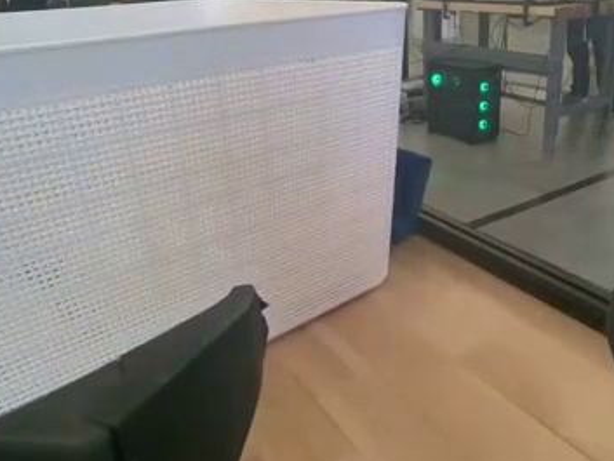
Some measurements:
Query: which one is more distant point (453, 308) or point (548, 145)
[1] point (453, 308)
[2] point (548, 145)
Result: [2] point (548, 145)
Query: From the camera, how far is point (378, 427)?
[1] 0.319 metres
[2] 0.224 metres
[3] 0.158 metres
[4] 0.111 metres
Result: [1] 0.319 metres
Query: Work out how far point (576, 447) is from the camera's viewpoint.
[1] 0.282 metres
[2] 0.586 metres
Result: [1] 0.282 metres
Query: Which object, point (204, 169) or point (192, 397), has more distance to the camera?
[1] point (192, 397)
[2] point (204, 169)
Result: [2] point (204, 169)
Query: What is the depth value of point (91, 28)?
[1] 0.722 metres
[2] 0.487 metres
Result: [2] 0.487 metres
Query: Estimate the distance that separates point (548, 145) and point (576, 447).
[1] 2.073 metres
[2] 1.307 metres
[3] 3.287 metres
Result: [3] 3.287 metres
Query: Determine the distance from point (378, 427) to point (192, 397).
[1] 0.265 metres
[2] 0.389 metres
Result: [1] 0.265 metres
